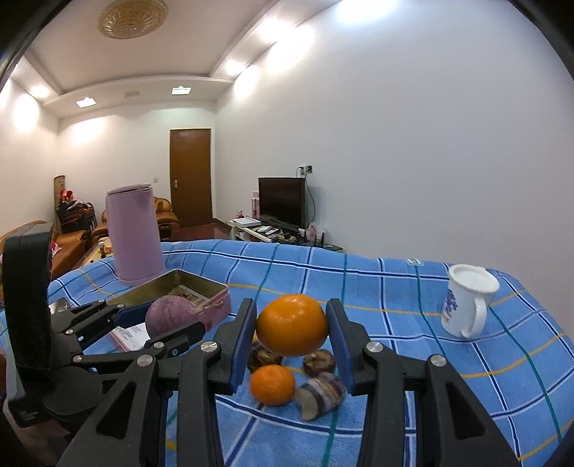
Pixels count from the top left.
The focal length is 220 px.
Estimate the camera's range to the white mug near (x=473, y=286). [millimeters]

About 238 mm from the camera.

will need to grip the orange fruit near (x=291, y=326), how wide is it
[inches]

Best guess: 1.4 in.

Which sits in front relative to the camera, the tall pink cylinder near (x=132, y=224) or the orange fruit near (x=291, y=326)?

The orange fruit is nearer the lens.

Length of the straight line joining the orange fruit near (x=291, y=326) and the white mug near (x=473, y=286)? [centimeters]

About 30.4 cm, straight-line.

